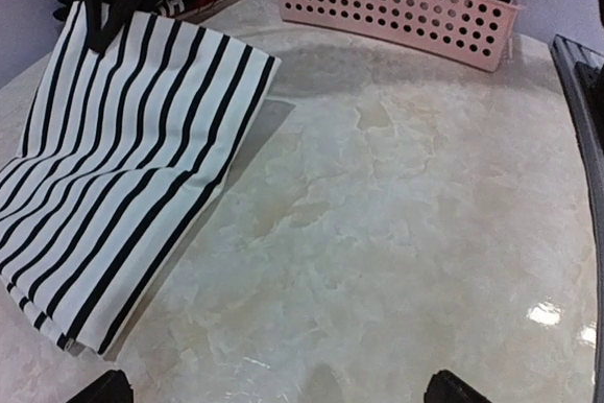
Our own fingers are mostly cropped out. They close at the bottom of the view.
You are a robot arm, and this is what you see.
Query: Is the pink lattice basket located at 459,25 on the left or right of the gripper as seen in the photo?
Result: The answer is right.
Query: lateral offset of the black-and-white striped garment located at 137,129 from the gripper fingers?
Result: Looks like 0.104 m left.
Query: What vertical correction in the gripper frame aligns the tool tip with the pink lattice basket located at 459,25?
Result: It's 0.137 m up.
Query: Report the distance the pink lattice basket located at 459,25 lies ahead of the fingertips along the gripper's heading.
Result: Roughly 0.284 m ahead of the tips.
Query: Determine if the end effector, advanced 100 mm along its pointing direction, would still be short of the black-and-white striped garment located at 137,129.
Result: yep
